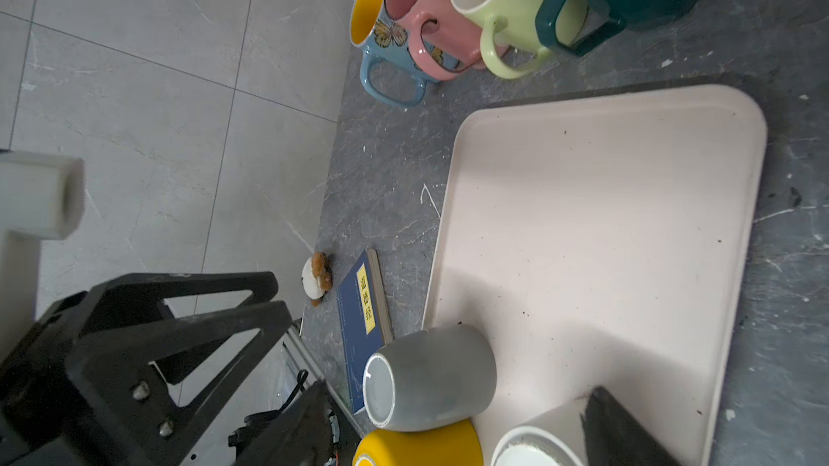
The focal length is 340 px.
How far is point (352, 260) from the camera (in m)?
0.570
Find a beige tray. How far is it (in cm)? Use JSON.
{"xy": [601, 194], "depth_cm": 26.7}
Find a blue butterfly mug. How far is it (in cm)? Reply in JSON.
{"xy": [378, 36], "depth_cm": 36.4}
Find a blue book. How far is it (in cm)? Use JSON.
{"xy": [361, 302], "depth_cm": 50.2}
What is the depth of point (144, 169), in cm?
58.3
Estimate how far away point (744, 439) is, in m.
0.191
